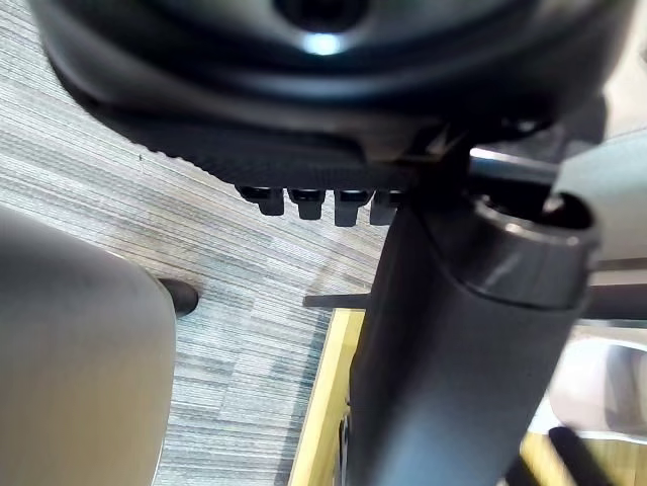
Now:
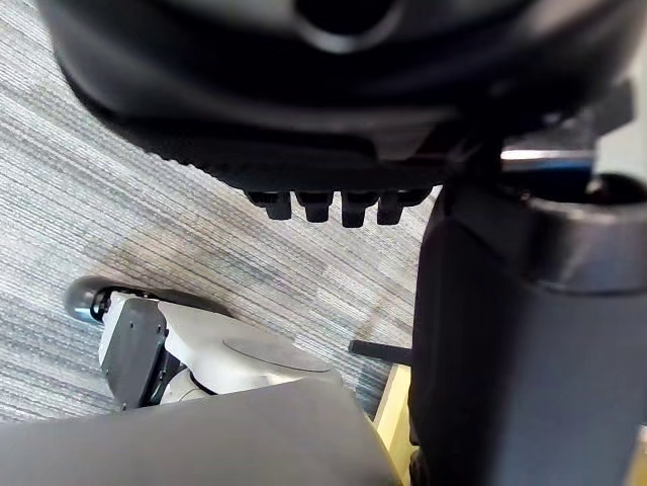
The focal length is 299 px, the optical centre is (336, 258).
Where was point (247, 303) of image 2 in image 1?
[206, 279]
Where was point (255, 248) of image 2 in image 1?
[205, 233]
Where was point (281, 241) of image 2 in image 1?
[228, 223]
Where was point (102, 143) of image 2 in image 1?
[60, 168]
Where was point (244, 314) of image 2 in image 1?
[206, 288]
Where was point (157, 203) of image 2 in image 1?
[114, 209]
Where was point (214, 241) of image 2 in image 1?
[169, 233]
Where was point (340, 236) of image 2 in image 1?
hidden
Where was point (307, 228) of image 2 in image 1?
[249, 209]
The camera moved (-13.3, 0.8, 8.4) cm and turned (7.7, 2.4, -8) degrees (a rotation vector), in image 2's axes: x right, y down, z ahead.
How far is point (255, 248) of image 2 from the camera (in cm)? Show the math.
In image 1: (205, 233)
Lens distortion: small
With the camera's turn undone = (205, 233) rotated by (-7.7, -2.4, 8) degrees = (193, 254)
Shift in x = 193 - 255 = -62 px
Pixels from centre = 193 - 336 = -143 px
Depth = (focal length · move right - pixels from centre · move ahead) / shift = (299 · (-13.3) - (-143) · 8.4) / (-62) = (-3976.7 - (-1201.2)) / (-62) = -2775.5 / (-62) = 44.8 cm
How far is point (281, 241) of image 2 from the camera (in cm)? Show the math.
In image 1: (228, 223)
Lens distortion: small
With the camera's turn undone = (228, 223) rotated by (-7.7, -2.4, 8) degrees = (218, 247)
Shift in x = 218 - 281 = -63 px
Pixels from centre = 218 - 336 = -118 px
Depth = (focal length · move right - pixels from centre · move ahead) / shift = (299 · (-13.3) - (-118) · 8.4) / (-63) = (-3976.7 - (-991.2)) / (-63) = -2985.5 / (-63) = 47.4 cm
